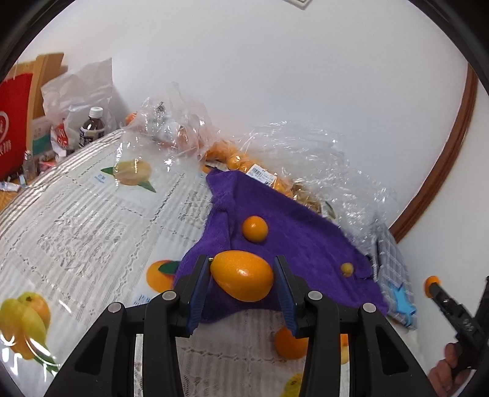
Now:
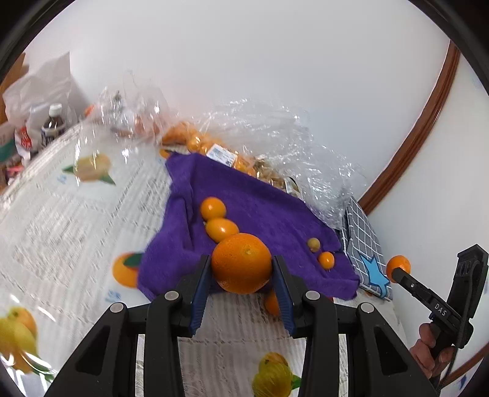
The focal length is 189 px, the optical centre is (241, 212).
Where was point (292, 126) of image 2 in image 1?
[330, 150]
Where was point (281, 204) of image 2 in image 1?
[317, 228]
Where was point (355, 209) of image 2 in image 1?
[387, 236]
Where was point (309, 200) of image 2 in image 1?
[344, 225]
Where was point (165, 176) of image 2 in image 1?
[206, 190]
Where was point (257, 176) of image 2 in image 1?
[294, 199]
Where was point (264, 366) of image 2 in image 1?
[290, 387]
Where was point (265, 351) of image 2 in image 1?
[293, 372]
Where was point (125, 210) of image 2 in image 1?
[165, 218]
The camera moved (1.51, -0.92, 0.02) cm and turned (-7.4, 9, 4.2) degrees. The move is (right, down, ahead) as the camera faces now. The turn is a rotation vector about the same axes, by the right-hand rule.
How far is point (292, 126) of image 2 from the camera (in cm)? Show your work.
Match in image 1: (330, 150)
Lens distortion: too large to triangulate
Depth by eye ≈ 45.4 cm
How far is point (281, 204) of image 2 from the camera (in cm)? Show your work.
Match in image 1: (317, 228)
Lens distortion: small
With the camera's turn undone = (317, 228) rotated by (7.4, -9, -4.2) degrees = (284, 199)
Parallax in y = 199 - 204 = -5 px, too small to triangulate
Depth by eye ≈ 39.5 cm
